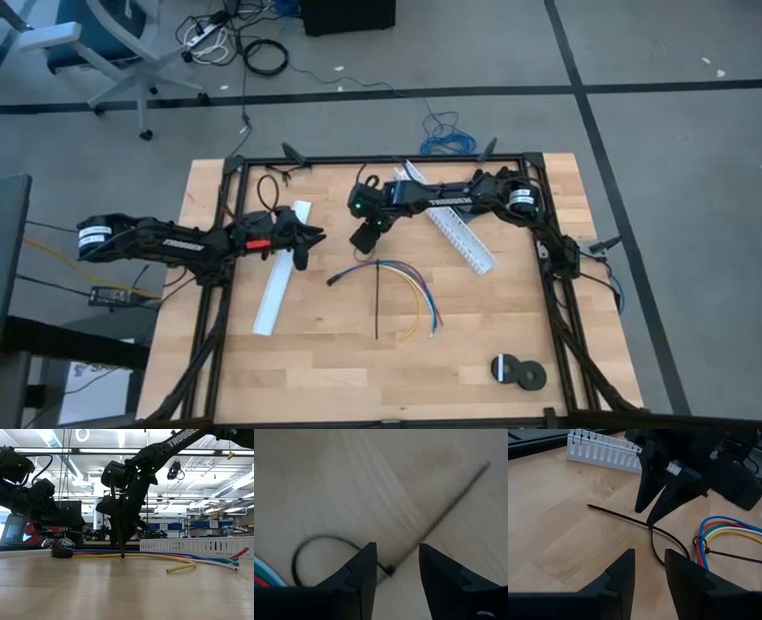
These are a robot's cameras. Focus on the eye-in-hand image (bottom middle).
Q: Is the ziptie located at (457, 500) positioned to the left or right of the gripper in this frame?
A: Right.
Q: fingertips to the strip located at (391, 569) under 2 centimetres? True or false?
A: False.
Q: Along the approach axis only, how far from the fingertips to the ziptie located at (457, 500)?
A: ~29 millimetres.
